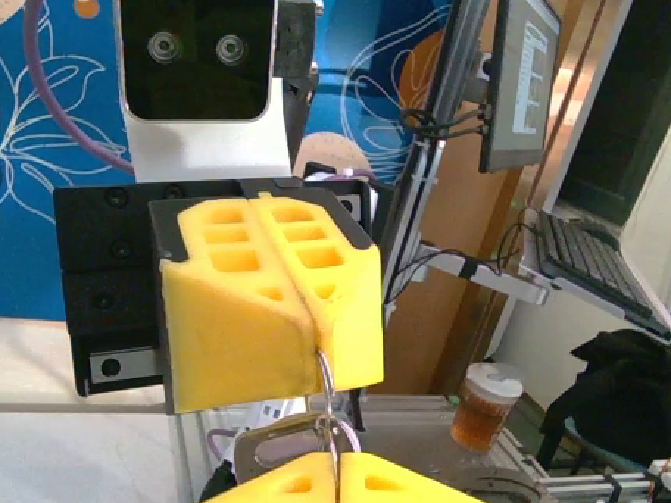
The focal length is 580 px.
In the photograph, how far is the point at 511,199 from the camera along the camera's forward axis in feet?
3.784

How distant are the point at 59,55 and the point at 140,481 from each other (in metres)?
0.512

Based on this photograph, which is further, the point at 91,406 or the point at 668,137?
the point at 668,137

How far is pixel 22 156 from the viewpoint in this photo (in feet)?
2.218

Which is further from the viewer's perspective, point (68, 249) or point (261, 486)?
point (68, 249)

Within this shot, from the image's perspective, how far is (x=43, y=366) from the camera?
0.775 metres

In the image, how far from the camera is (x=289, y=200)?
0.545 ft

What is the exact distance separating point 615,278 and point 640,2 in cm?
227.7

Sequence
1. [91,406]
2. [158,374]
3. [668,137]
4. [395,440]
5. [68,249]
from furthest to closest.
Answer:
[668,137], [395,440], [91,406], [158,374], [68,249]

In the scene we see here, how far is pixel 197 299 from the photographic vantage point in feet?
0.387

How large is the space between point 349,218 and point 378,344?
0.042 m

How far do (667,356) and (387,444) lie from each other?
1082mm

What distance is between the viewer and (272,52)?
6.87 inches

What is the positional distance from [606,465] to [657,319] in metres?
1.387

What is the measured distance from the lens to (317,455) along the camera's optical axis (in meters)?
0.088

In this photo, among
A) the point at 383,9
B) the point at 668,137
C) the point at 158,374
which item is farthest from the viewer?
the point at 668,137

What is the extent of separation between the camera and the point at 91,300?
0.553 feet

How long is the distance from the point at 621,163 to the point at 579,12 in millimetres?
1674

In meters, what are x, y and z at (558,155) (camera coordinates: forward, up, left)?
(1.133, 0.187, -0.433)

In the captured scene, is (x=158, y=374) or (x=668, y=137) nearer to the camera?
(x=158, y=374)

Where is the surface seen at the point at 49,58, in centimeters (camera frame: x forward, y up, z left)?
(64.7, 21.6, 32.1)

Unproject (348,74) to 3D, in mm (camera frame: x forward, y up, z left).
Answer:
(768, 233, -16)

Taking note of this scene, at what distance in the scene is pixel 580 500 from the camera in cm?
87.0
